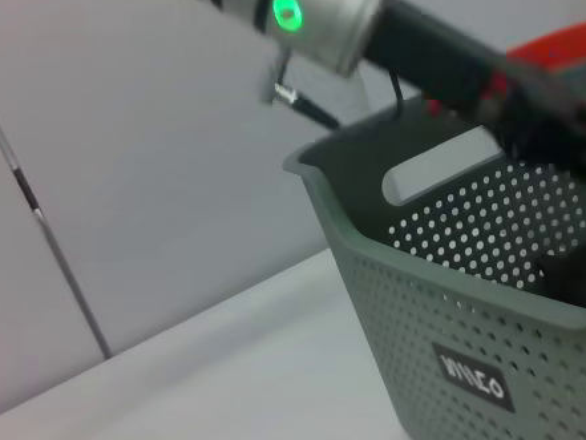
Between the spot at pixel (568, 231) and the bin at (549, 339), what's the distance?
approx 0.306 meters
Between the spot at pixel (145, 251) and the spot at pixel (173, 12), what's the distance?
approx 0.250 meters
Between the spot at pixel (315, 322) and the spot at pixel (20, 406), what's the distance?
approx 0.312 meters
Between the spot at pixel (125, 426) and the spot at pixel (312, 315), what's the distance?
approx 0.190 meters
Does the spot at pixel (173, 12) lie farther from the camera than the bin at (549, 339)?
yes
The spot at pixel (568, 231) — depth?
Estimated at 0.573 meters.
